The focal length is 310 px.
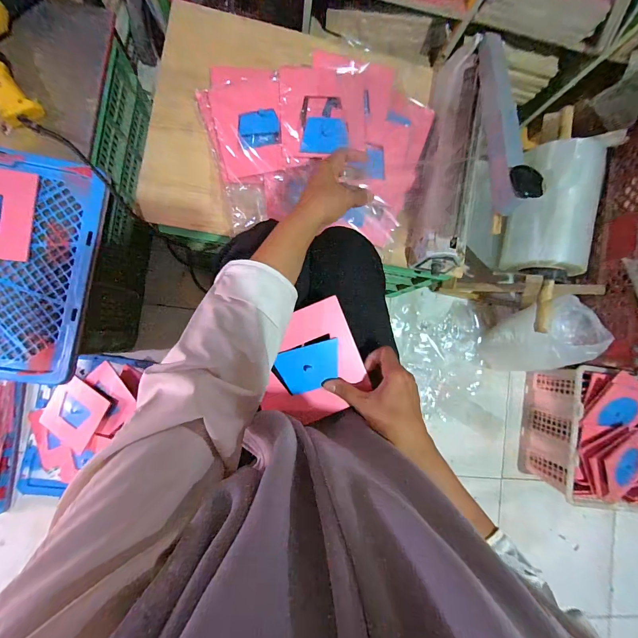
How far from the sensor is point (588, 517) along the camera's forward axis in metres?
0.95

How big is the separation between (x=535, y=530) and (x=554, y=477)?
233mm

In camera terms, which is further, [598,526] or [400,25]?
[598,526]

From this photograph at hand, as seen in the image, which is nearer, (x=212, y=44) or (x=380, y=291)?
(x=380, y=291)

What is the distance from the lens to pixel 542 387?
92.9cm

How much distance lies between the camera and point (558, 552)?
931 mm

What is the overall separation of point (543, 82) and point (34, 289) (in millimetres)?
1065

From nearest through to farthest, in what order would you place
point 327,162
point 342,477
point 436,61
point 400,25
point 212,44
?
1. point 342,477
2. point 327,162
3. point 212,44
4. point 400,25
5. point 436,61

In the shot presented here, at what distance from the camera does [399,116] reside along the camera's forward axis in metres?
0.52

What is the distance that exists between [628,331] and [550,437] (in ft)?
1.17

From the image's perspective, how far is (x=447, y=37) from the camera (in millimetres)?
612

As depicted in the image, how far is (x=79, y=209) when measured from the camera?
50.0 cm

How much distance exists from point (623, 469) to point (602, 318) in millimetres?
378

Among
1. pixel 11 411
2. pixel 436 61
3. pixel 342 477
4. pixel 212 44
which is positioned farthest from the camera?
pixel 11 411

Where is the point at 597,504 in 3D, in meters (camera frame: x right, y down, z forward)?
(0.703, 0.468, 0.771)

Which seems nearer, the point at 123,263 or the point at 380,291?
the point at 380,291

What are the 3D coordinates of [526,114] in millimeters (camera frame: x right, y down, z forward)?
(512, -505, 756)

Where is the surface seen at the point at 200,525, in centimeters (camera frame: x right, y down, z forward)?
(-7.1, 12.3, 18.2)

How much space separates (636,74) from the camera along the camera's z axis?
61.5 cm

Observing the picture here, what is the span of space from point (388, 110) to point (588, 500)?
102.0cm

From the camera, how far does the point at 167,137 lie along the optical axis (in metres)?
0.53

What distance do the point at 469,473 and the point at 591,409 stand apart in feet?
1.17

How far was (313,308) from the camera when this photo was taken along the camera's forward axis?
1.246 ft
